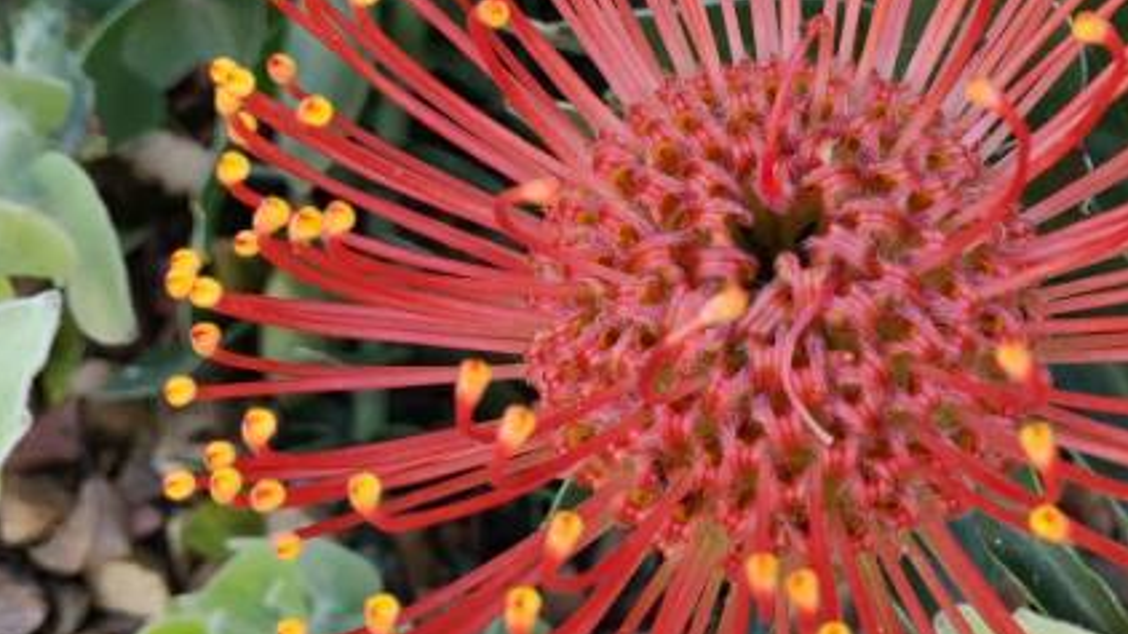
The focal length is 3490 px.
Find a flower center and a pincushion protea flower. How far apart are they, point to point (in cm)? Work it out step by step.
Flower center: pixel (813, 284), depth ≈ 30.9 cm
Pincushion protea flower: pixel (776, 263), depth ≈ 31.3 cm
Gap across the image ≈ 0.4 cm
Depth gap = 31.3 − 30.9 = 0.4 cm
Distance = √(gap across the image² + depth gap²) = √(0.4² + 0.4²) = 0.6 cm
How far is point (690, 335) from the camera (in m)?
0.31
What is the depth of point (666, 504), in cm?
31.0
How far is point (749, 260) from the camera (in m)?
0.31
